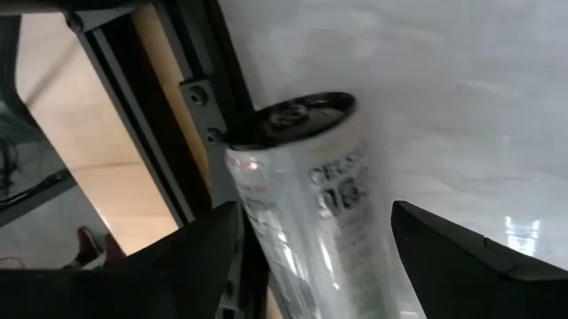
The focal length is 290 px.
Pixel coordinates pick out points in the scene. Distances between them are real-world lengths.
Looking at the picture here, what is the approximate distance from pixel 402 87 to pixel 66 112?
216 millimetres

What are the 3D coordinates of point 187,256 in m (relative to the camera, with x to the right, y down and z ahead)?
(-0.023, 0.022, 0.066)

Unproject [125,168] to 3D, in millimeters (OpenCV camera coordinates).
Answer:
(-114, 5, 203)

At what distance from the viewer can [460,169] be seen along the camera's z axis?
12.8cm

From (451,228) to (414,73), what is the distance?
2.56 inches

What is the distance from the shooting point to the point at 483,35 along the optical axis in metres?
0.101

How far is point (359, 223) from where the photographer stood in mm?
104

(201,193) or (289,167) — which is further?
(201,193)

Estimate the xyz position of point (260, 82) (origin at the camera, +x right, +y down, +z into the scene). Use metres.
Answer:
(-0.013, -0.039, 0.139)

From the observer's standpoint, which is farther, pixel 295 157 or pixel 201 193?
pixel 201 193

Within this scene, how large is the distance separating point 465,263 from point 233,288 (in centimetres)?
10.8

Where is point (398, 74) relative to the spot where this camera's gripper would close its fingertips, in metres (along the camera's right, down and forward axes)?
(0.036, -0.055, 0.008)

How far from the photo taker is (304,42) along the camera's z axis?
0.405ft

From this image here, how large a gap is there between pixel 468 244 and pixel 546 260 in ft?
0.351

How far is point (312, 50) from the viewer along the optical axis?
12.4cm

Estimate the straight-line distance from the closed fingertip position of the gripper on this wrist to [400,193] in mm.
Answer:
60

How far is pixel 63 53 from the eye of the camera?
17.1cm

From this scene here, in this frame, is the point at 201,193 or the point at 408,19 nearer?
the point at 408,19

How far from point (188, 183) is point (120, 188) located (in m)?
0.086

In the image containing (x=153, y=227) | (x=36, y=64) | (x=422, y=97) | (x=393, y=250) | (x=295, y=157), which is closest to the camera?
(x=295, y=157)

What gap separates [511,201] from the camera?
0.420 feet

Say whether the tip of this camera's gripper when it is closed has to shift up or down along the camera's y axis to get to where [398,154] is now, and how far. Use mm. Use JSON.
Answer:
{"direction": "up", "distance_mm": 23}

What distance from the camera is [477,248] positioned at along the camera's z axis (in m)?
0.067

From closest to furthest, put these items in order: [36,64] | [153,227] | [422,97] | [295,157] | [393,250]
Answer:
1. [295,157]
2. [422,97]
3. [393,250]
4. [36,64]
5. [153,227]

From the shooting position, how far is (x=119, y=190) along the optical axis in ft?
0.725

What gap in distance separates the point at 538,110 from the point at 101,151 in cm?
24.8

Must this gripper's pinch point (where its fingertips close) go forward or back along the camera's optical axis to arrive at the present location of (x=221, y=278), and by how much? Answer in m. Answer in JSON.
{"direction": "back", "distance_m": 0.022}
